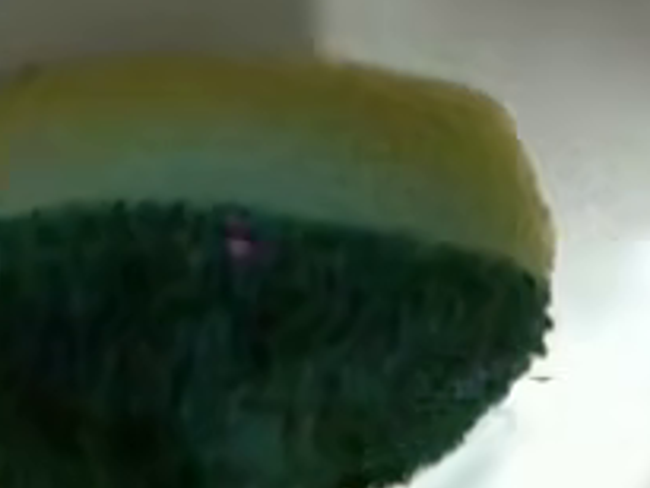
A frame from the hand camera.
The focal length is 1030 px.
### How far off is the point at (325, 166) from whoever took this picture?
The camera is separated from the point at (325, 166) by 8.3 cm.

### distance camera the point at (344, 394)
The point at (344, 394) lies at roughly 8.4 cm from the camera.

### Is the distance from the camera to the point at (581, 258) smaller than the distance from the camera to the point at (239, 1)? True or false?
False.

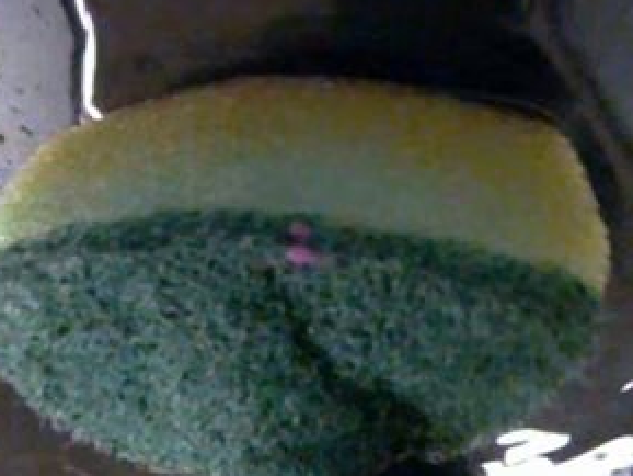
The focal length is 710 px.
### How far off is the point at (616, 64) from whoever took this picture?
The camera is separated from the point at (616, 64) by 7.6 cm.

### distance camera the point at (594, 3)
The point at (594, 3) lies at roughly 7.3 cm from the camera.

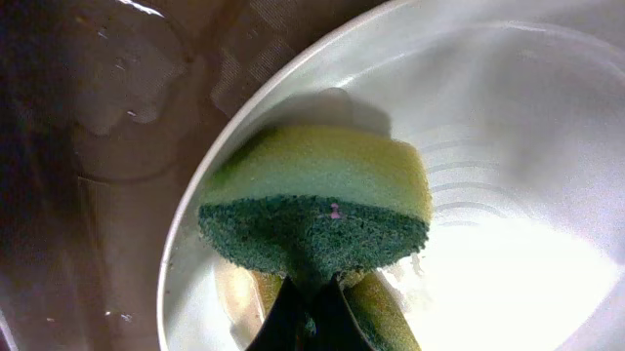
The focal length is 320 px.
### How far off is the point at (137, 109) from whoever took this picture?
The camera is separated from the point at (137, 109) by 8.7 cm.

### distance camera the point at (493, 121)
The point at (493, 121) lies at roughly 9.9 cm from the camera.

